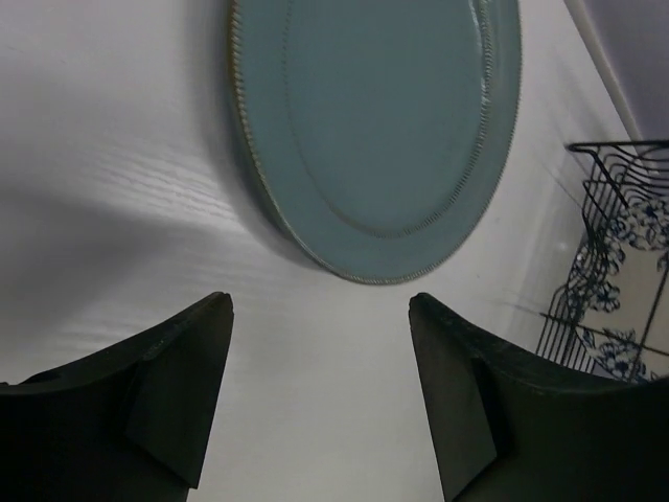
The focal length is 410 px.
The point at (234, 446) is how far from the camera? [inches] I'd estimate 8.1 inches.
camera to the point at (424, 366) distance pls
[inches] I'd say 5.4 inches.
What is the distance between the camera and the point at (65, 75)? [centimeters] The point at (65, 75) sits about 13.0 centimeters away.
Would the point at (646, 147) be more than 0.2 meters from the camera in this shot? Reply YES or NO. YES
